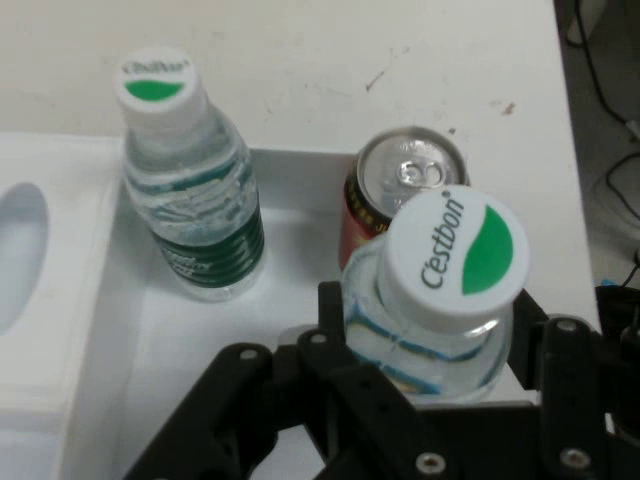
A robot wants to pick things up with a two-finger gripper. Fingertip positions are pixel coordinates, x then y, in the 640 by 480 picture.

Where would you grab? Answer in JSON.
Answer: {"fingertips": [[103, 118], [242, 107]]}

